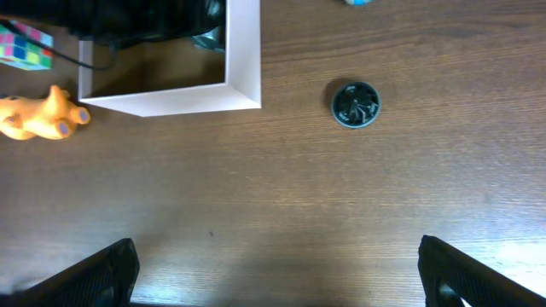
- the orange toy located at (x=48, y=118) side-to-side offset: 31.9 cm to the left
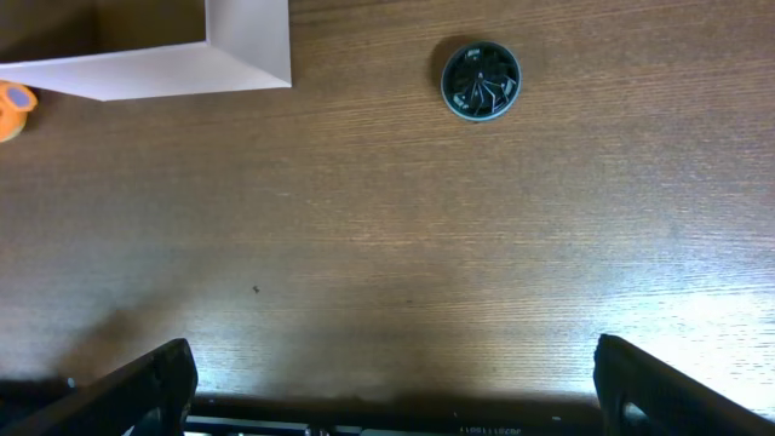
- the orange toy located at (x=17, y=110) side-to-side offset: 33.3 cm to the left
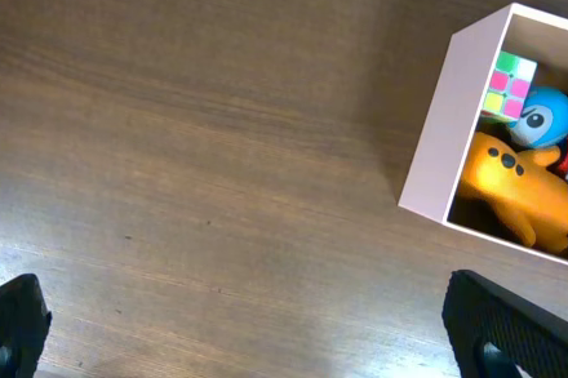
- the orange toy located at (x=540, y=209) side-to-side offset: 25.5 cm to the right
